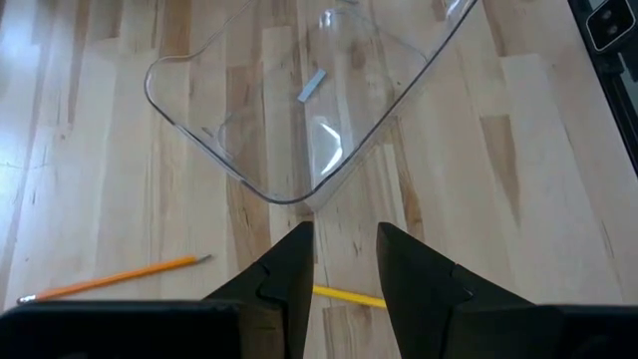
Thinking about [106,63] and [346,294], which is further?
[106,63]

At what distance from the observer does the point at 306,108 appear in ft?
1.170

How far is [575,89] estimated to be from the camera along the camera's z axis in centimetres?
34.5

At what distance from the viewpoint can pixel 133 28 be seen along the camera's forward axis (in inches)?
15.87

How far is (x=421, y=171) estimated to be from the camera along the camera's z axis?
329mm

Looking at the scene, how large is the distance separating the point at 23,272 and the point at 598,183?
58.0cm

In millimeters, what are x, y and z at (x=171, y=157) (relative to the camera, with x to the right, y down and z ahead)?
(-162, -27, 349)

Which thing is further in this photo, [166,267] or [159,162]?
[159,162]

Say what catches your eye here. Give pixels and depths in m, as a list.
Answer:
- yellow pencil (343, 295): 0.297 m

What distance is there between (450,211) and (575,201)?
0.401 ft

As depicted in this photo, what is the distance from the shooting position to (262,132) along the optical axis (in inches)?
13.85

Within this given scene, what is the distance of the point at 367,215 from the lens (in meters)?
0.319

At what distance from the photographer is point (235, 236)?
321 millimetres

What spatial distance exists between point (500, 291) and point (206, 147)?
33.4cm

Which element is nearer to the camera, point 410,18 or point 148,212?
point 148,212

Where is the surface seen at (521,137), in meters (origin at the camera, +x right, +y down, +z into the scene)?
(0.208, -0.047, 0.333)

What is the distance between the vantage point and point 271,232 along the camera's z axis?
320 millimetres

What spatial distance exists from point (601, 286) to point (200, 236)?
378mm
